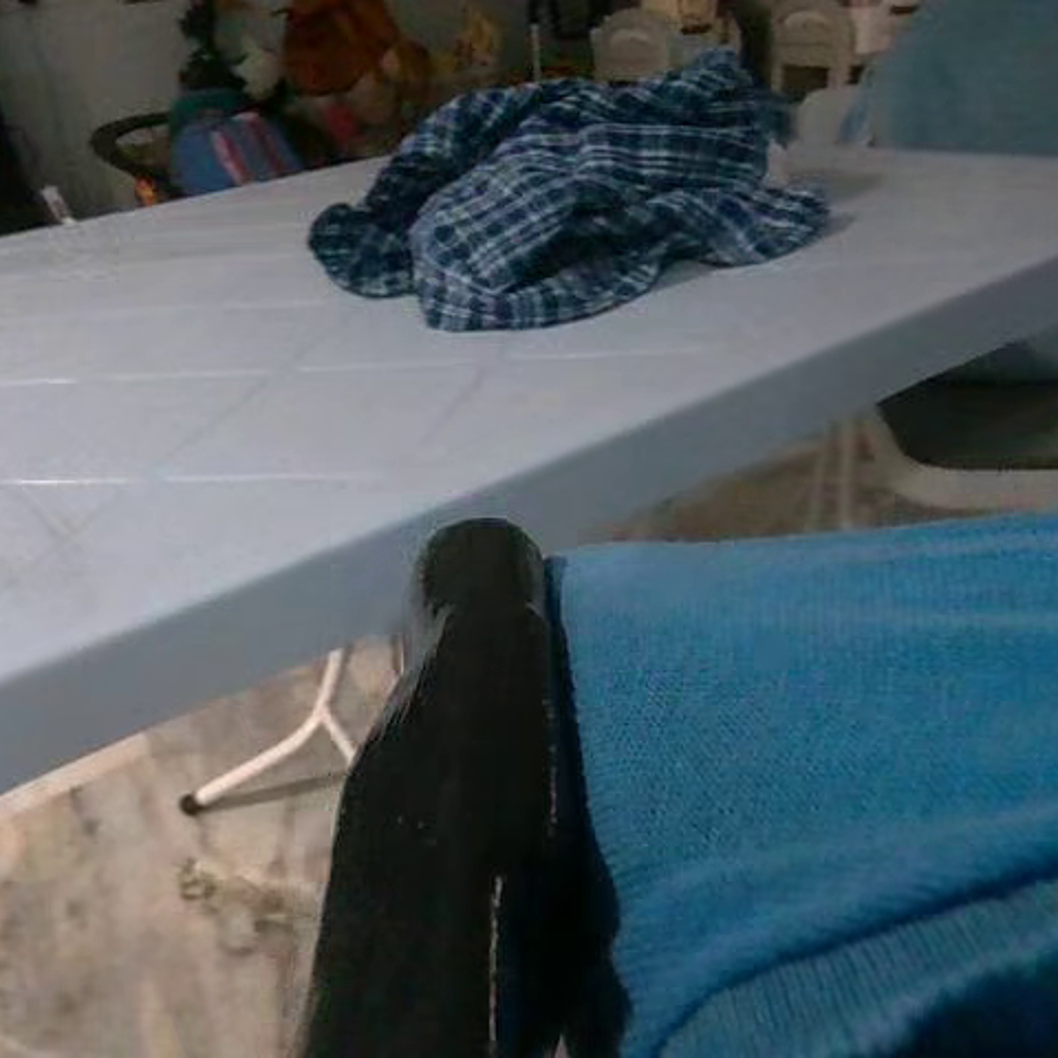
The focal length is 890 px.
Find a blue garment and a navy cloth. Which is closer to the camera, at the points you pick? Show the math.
Blue garment: pixel (880, 754), depth ≈ 6.6 cm
Navy cloth: pixel (538, 203), depth ≈ 47.6 cm
Comparison: 6.6 < 47.6
Closer to the camera: blue garment
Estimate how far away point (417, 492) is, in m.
0.339
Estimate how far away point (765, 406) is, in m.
0.393
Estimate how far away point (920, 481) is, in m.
0.946
